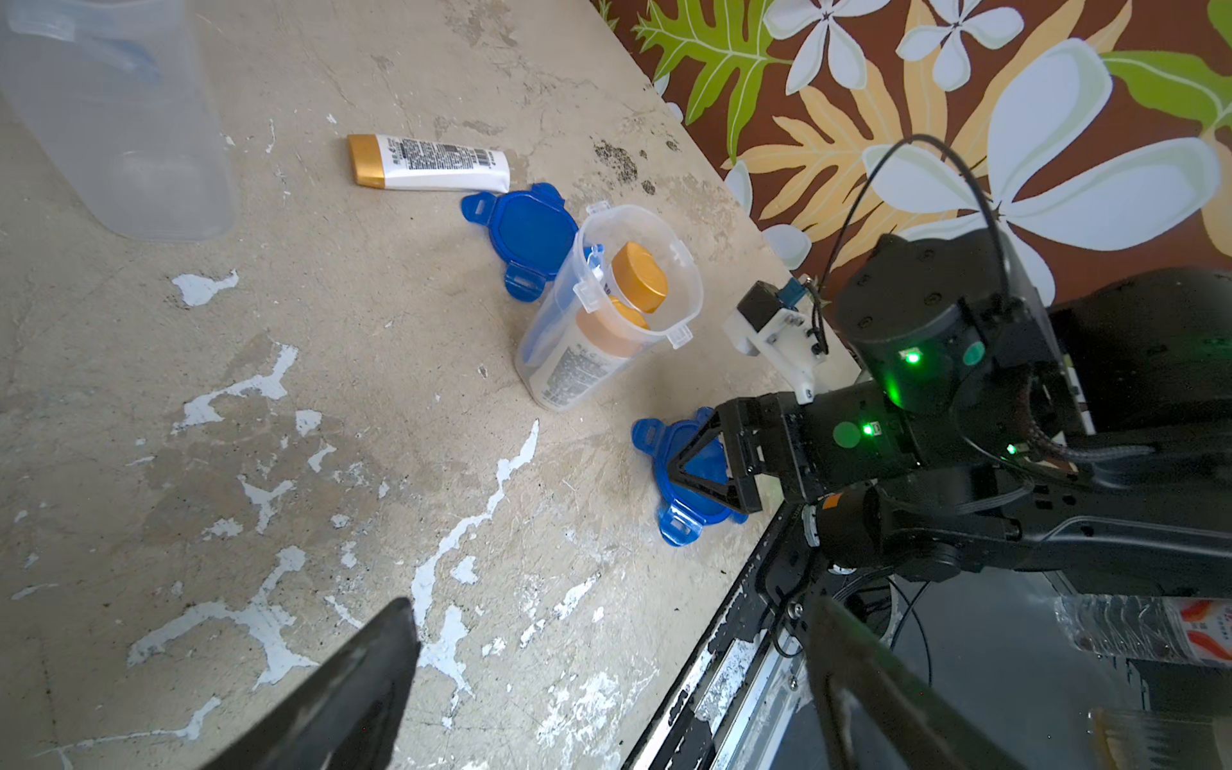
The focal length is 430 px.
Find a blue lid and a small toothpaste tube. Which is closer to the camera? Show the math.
Blue lid: pixel (532, 228), depth ≈ 38.8 cm
Small toothpaste tube: pixel (395, 162), depth ≈ 32.6 cm
Depths: 32.6 < 38.8
Closer: small toothpaste tube
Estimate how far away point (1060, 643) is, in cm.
54.6
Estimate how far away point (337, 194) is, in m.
0.32
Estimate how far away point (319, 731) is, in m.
0.06
